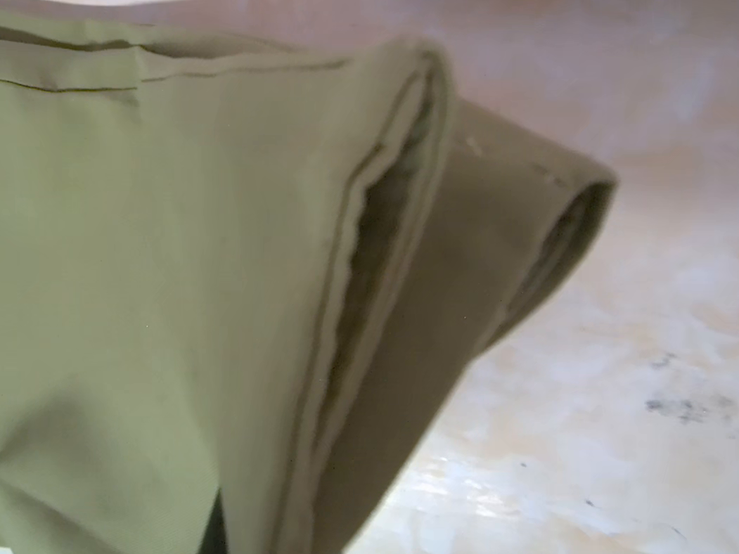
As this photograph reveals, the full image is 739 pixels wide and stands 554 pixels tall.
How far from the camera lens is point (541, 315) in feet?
0.631

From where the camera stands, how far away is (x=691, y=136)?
181mm

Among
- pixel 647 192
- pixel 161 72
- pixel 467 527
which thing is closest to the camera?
pixel 161 72

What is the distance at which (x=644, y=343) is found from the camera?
194mm

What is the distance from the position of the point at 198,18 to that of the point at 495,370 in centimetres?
17.2

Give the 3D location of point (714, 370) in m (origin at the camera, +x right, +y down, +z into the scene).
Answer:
(0.113, 0.027, 0.196)

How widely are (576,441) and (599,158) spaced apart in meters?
0.096

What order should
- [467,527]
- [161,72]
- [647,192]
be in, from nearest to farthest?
[161,72] → [647,192] → [467,527]

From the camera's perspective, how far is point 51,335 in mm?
186

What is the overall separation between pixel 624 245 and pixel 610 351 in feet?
0.117

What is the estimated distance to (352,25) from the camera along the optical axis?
0.172m

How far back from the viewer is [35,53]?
163 mm

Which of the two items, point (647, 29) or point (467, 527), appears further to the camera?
point (467, 527)

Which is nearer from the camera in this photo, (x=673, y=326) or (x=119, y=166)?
(x=119, y=166)

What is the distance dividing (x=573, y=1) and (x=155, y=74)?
0.501 ft

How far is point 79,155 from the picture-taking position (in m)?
0.170

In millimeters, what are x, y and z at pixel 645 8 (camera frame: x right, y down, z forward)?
(90, -86, 173)

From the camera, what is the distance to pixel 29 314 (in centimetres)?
18.3

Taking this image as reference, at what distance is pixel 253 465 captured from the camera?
0.081m

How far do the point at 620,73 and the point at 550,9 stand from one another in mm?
31

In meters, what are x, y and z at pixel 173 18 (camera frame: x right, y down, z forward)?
(-0.079, -0.098, 0.169)

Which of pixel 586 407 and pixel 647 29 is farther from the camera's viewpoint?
pixel 586 407

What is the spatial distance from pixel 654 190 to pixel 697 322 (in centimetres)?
4.5
